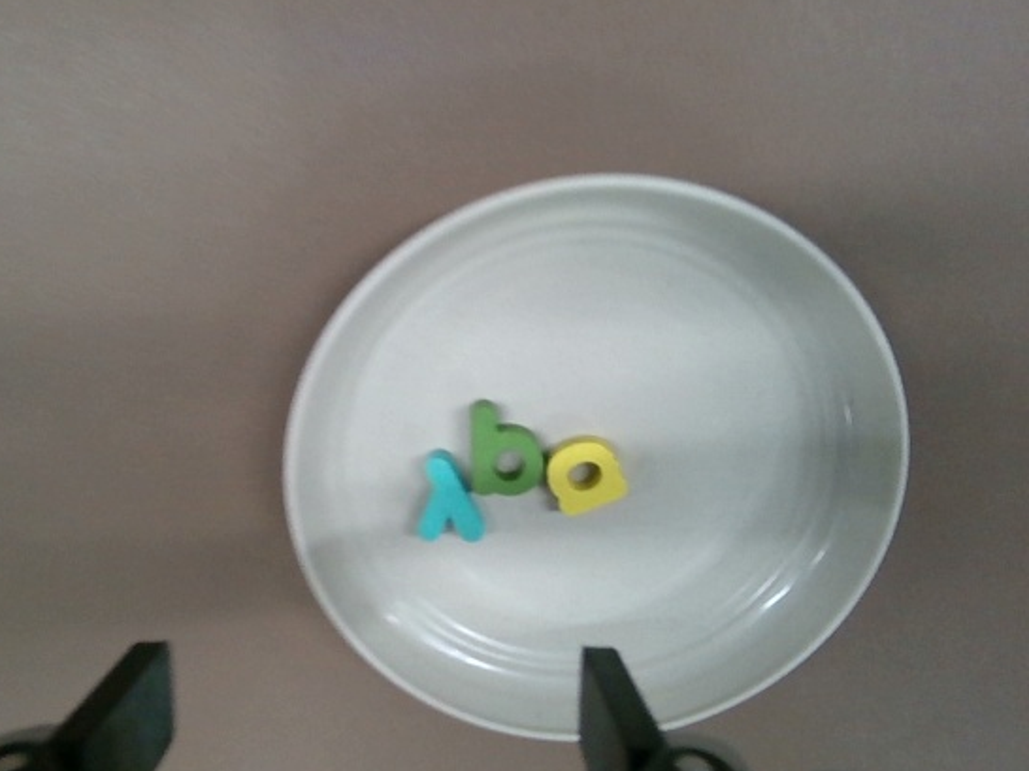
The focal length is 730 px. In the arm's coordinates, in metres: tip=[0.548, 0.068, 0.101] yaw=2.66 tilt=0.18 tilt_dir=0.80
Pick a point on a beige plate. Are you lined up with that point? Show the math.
Beige plate: at (728, 306)
Spot straight below the gripper: (411, 487)
Gap right in the picture ≈ 0.103 m
Gap up in the picture ≈ 0.065 m
Picture right, in the arm's axes = (cos(yaw), sin(yaw)) = (cos(2.66), sin(2.66)) = (-0.886, 0.463)
Picture up, in the arm's axes = (-sin(yaw), cos(yaw)) = (-0.463, -0.886)
Move = gap right × picture right + gap up × picture up = 0.103 × (-0.886, 0.463) + 0.065 × (-0.463, -0.886) = (-0.121, -0.010) m
Target = tip + move = (0.548, 0.068) + (-0.121, -0.010) = (0.427, 0.058) m
Length of the move = √((-0.121)² + (-0.010)²) = 0.121 m
Lined up (within 0.02 m)? 0.121 ≥ 0.02, so no
